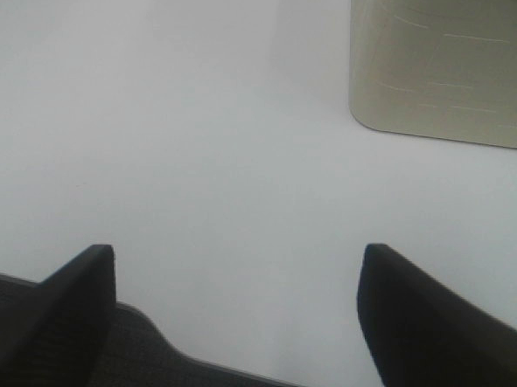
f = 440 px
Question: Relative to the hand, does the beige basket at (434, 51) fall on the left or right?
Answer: Right

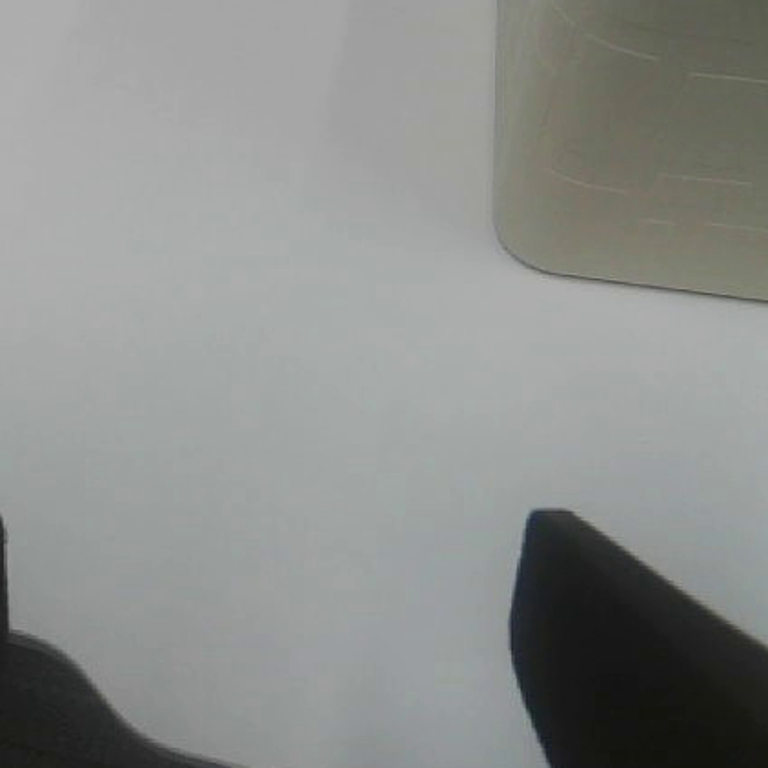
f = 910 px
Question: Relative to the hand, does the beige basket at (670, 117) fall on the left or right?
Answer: Right

